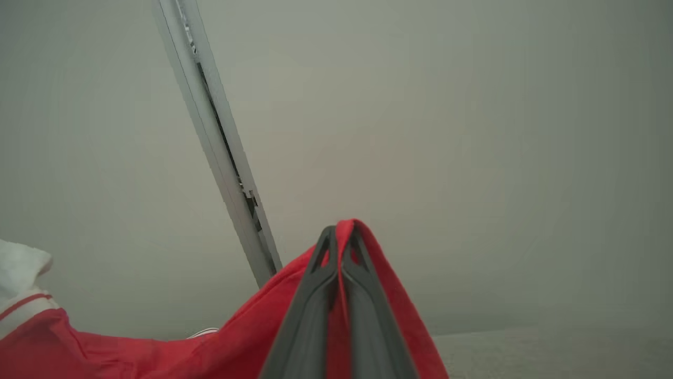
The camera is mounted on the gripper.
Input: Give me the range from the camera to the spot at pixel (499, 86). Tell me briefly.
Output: Approximately 36 cm.
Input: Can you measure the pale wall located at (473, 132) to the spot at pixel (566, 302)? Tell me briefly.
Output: ~35 cm
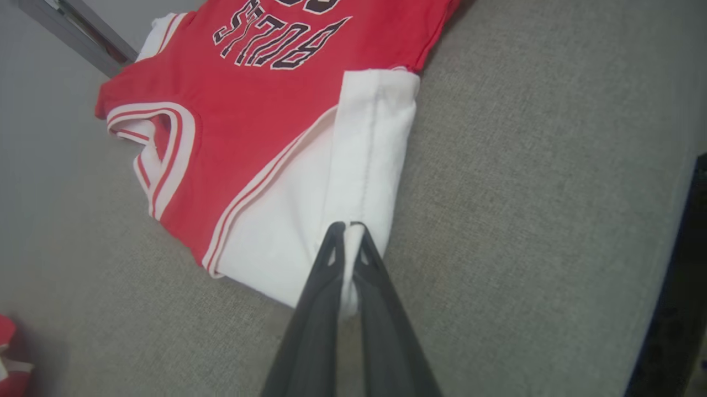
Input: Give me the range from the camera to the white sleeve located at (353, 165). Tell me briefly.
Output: Approximately 12 cm.
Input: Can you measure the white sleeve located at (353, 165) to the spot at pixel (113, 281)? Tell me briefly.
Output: ~20 cm
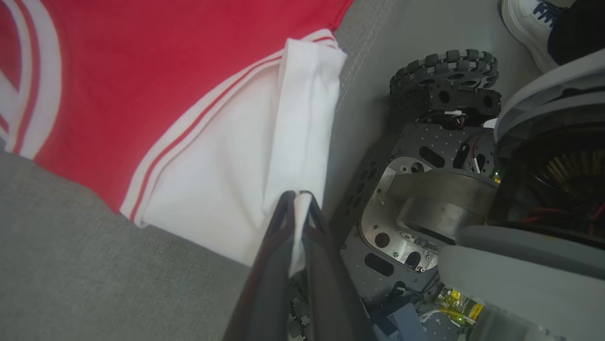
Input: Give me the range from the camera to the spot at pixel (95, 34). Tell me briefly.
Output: Approximately 14 cm.
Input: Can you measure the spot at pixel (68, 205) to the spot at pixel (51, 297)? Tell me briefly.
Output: ~6 cm
